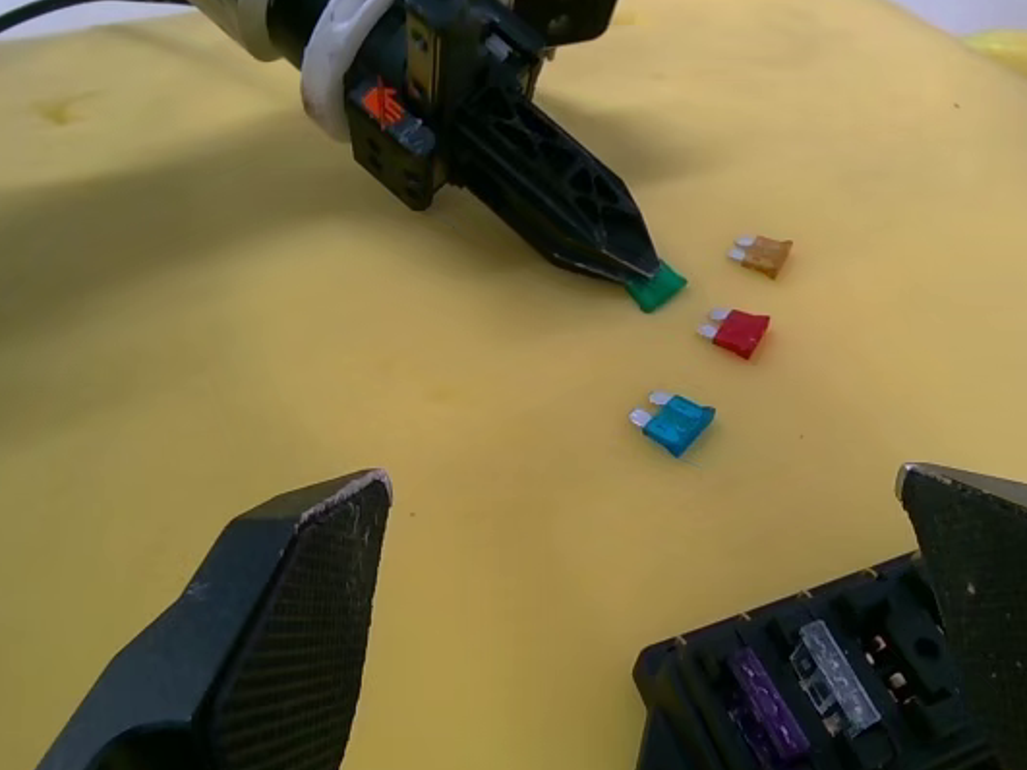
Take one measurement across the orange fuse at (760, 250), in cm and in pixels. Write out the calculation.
Actual size ~ 1.9 cm
Edges: (738, 240), (784, 261)
Size in the image = sqrt((784 - 738)**2 + (261 - 240)**2) = 51 px
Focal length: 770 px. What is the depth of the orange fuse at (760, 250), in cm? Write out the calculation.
Distance from the camera = focal length * actual size / size in the image = 770 * 1.9 / 51 = 28.7 cm
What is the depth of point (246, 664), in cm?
6.2
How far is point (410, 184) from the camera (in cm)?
25.6
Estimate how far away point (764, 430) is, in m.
0.231
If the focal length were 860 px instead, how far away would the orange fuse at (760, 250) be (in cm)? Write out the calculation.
Distance from the camera = focal length * actual size / size in the image = 860 * 1.9 / 51 = 32.0 cm
